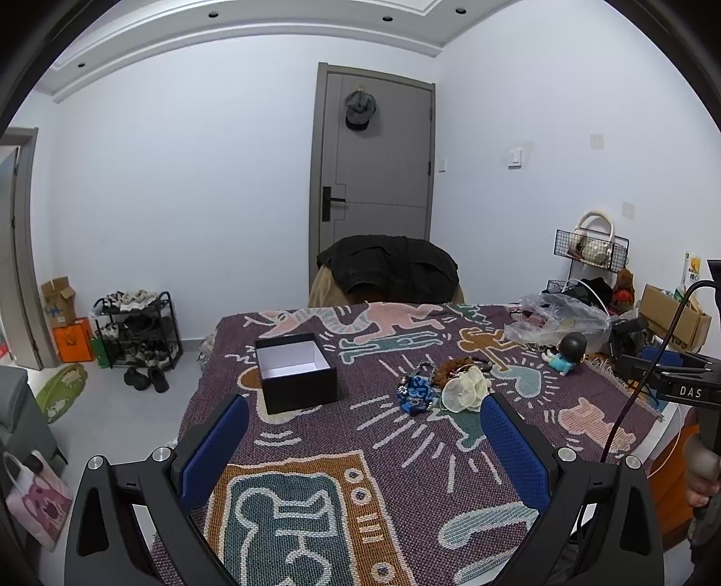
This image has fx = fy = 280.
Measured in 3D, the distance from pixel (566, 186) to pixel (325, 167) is 1.42 metres.
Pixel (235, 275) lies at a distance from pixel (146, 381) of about 0.95 metres.
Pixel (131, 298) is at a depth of 1.36 metres.
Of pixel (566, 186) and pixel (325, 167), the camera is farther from pixel (325, 167).
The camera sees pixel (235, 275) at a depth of 1.73 metres.
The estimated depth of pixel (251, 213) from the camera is 1.62 metres.
